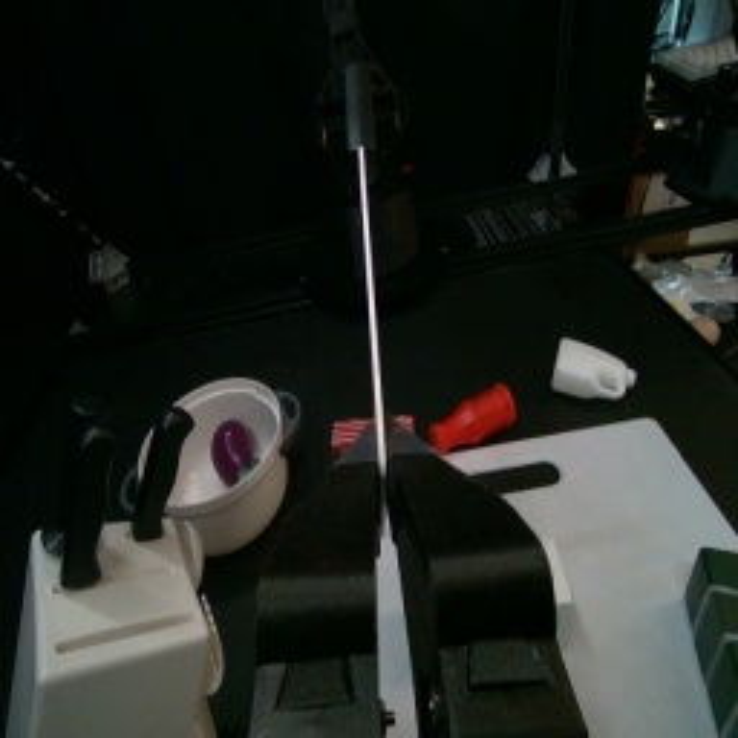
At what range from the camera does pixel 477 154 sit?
748mm

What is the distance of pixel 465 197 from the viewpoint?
2.438 feet

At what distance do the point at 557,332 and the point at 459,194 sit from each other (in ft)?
1.09

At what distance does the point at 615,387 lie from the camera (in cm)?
40.9

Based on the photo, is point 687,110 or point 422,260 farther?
point 687,110

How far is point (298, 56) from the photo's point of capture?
653 mm

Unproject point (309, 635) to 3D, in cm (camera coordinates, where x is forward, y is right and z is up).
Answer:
(6.9, -0.9, -3.0)

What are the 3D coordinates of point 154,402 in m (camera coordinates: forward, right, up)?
(0.503, -0.242, -0.025)

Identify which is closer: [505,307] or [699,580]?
[699,580]

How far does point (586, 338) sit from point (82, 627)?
47.4cm

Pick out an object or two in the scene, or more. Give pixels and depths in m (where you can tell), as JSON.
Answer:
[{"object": "large white sheet", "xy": [621, 520], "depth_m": 0.332}, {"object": "blade", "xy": [370, 289]}, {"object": "white bowl", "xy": [226, 462], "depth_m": 0.386}, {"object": "red toy", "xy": [471, 419], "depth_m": 0.391}]

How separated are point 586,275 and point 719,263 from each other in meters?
0.49

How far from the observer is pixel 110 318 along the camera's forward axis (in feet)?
2.11

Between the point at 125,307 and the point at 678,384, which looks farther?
the point at 125,307

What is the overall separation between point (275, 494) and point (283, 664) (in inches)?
11.82

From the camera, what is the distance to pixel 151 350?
1.886ft

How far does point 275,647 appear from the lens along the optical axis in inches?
2.72

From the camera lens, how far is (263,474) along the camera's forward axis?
0.34 meters
